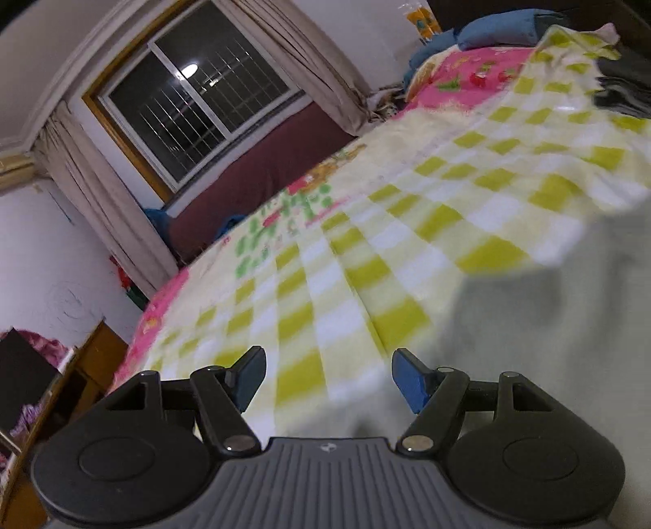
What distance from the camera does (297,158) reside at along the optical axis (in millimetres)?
2013

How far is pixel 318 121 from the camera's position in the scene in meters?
1.93

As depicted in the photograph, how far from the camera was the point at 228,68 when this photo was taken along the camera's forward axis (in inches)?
75.96

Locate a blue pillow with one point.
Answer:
(505, 29)

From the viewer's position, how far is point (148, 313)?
1.12 metres

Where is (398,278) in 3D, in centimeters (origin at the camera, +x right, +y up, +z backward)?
(7.7, 0.5, -32.3)

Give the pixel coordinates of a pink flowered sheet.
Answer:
(467, 77)

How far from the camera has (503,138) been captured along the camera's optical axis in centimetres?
44.3

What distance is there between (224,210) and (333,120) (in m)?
1.02

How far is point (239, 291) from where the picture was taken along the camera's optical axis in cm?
60.4

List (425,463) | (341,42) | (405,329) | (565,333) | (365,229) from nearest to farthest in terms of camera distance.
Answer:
1. (425,463)
2. (565,333)
3. (405,329)
4. (365,229)
5. (341,42)

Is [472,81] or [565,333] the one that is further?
[472,81]

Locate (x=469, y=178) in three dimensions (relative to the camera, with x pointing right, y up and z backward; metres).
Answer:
(0.205, 0.151, -0.390)

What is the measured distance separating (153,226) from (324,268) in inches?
86.70

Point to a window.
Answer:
(195, 106)

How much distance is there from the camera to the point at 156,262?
212.0 centimetres

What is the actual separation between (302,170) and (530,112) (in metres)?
1.77

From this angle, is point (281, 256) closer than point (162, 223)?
Yes

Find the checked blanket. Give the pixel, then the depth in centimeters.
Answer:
(407, 243), 36.5 centimeters

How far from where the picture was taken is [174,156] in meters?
2.22

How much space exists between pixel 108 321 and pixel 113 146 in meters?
1.44
